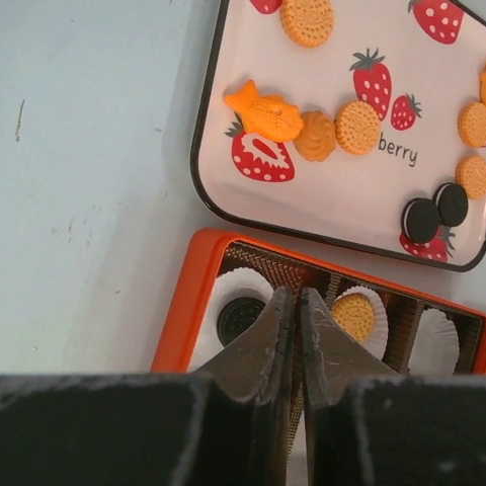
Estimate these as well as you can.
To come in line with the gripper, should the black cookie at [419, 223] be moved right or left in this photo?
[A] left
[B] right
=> [A]
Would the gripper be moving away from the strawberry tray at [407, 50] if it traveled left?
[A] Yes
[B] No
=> [A]
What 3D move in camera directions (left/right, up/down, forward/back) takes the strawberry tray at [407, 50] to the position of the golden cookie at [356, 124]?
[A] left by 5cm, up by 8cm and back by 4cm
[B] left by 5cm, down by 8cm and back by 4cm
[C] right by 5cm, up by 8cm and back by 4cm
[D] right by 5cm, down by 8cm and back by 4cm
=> [B]
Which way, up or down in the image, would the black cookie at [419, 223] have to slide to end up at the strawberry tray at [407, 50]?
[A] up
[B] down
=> [A]
